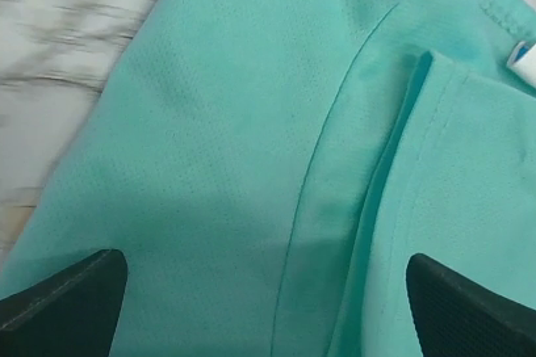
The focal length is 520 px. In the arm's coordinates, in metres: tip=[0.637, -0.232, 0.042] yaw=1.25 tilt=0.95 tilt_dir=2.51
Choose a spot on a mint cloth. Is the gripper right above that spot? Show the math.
Mint cloth: pixel (212, 146)
Spot straight below the gripper: (242, 260)
Offset right in the image ≈ -0.013 m
Offset up in the image ≈ 0.035 m
Image right, in the arm's axes = (cos(yaw), sin(yaw)) = (cos(1.25), sin(1.25)) = (0.315, 0.949)
Image up, in the arm's axes = (-sin(yaw), cos(yaw)) = (-0.949, 0.315)
Move = offset right × image right + offset up × image up = -0.013 × (0.315, 0.949) + 0.035 × (-0.949, 0.315) = (-0.037, -0.001) m
Target = tip + move = (0.637, -0.232) + (-0.037, -0.001) = (0.600, -0.233) m
Length of the move = √((-0.037)² + (-0.001)²) = 0.037 m
Lined up (within 0.02 m)? 0.037 ≥ 0.02, so no
